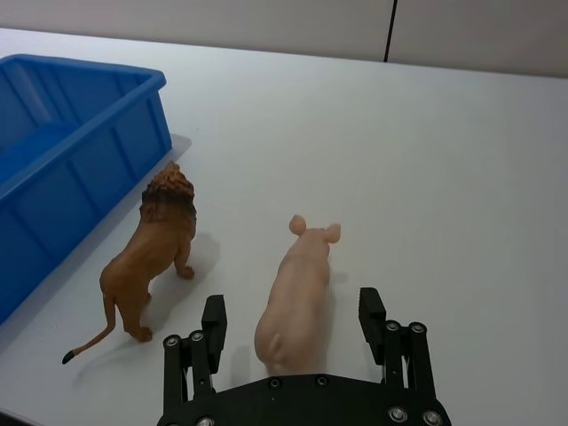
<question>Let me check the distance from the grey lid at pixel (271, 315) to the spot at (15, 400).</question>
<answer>The camera can't see the grey lid from here.</answer>
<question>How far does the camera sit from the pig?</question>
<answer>About 18.1 cm.</answer>
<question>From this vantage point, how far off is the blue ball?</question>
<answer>I don't see the blue ball anywhere in the frame.</answer>
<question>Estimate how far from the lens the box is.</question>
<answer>25.3 cm.</answer>
